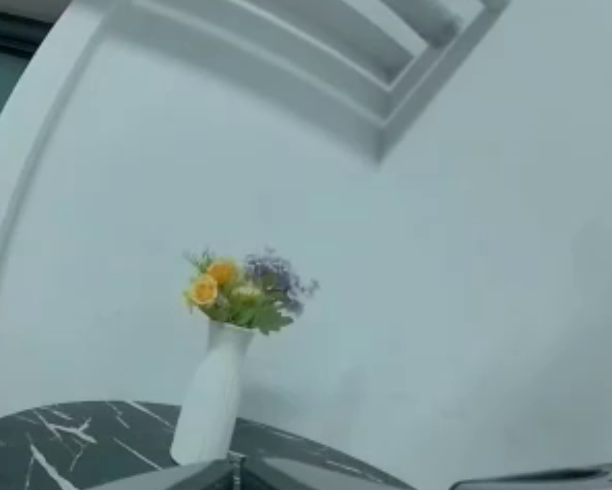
Input: hey which is further back, the spot at pixel (x=189, y=302) or the spot at pixel (x=255, y=400)
Output: The spot at pixel (x=255, y=400), by depth.
Input: So how far is the spot at pixel (x=255, y=400) from the spot at pixel (x=29, y=139), in m?
Output: That's roughly 0.860 metres.
Input: Which would the camera see as farther away: the spot at pixel (x=139, y=358) or the spot at pixel (x=259, y=356)?
Output: The spot at pixel (x=259, y=356) is more distant.
Input: Depth estimate for the spot at pixel (x=29, y=139), please. [m]
Output: It's 0.527 metres away.
Input: Can you tell how far the spot at pixel (x=431, y=366) is from the camera, in m?
Output: The spot at pixel (x=431, y=366) sits about 0.680 metres away.
Input: How far into the scene is the spot at pixel (x=429, y=294), counting from the camera, in m?
Output: Close to 0.770 metres.
